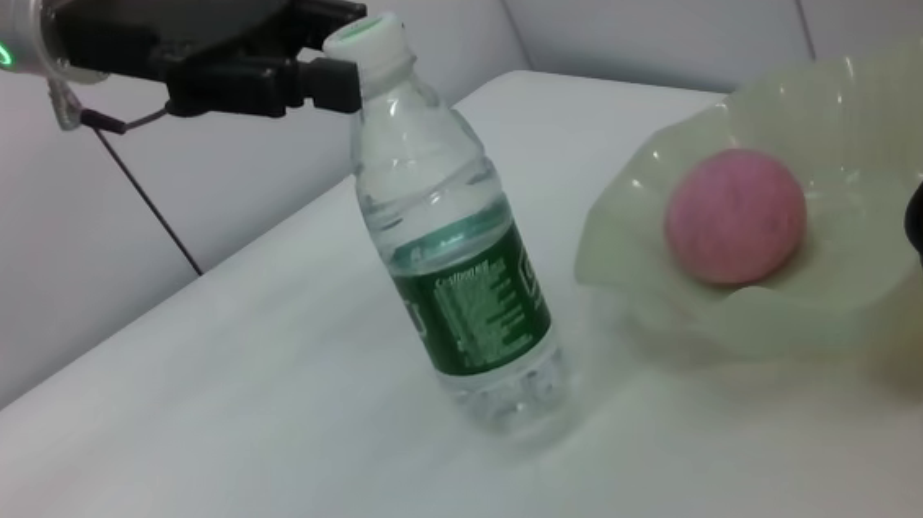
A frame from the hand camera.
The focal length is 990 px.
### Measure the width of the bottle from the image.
2.3 in

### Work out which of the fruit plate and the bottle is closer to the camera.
The bottle

